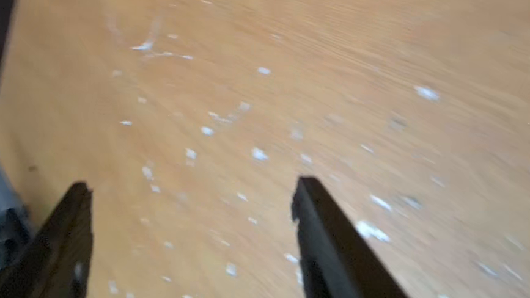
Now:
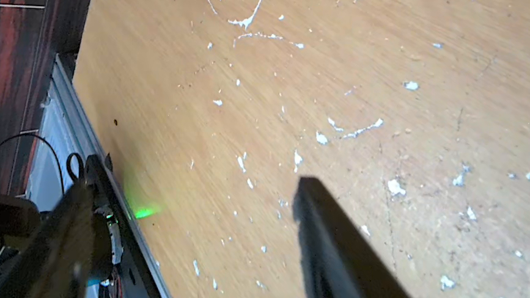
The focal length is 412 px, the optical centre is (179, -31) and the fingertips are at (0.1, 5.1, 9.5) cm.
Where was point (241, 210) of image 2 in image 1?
[149, 216]
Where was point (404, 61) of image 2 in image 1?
[258, 53]
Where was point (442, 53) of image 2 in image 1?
[280, 41]
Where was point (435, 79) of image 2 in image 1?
[277, 62]
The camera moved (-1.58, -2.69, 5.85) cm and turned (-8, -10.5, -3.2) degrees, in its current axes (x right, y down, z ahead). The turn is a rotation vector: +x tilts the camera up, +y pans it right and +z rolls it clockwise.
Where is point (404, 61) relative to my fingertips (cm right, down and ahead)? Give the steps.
Match in image 1: (258, 53)
Lens distortion: small
With the camera's turn undone = (258, 53) rotated by (8, 10.5, 3.2) degrees = (334, 4)
Parallax in x = 334 − 404 = -70 px
Pixels from centre = 334 − 179 = 155 px
Depth = (focal length × move right − pixels from centre × move ahead) / parallax = (412 × (-1.58) − 155 × 5.85) / (-70) = (-650.96 − 906.75) / (-70) = -1557.71 / (-70) = 22.3 cm
Right of the camera ≈ 12.2 cm
Down from the camera ≈ 4.6 cm
From the fingertips = (right, down, depth) − fingertips = (12.2, 4.6, 22.3) − (0.1, 5.1, 9.5) = (12.1, -0.5, 12.8) cm
Is that point where the fingertips would close? no
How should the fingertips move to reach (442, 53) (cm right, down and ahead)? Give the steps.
Match in image 1: (280, 41)
Lens distortion: small
With the camera's turn undone = (280, 41) rotated by (8, 10.5, 3.2) degrees = (360, -7)
Parallax in x = 360 − 442 = -82 px
Pixels from centre = 360 − 179 = 181 px
Depth = (focal length × move right − pixels from centre × move ahead) / parallax = (412 × (-1.58) − 181 × 5.85) / (-82) = (-650.96 − 1058.85) / (-82) = -1709.81 / (-82) = 20.9 cm
Right of the camera ≈ 13.4 cm
Down from the camera ≈ 4.0 cm
From the fingertips = (right, down, depth) − fingertips = (13.4, 4.0, 20.9) − (0.1, 5.1, 9.5) = (13.3, -1.1, 11.4) cm
Is that point where the fingertips would close? no
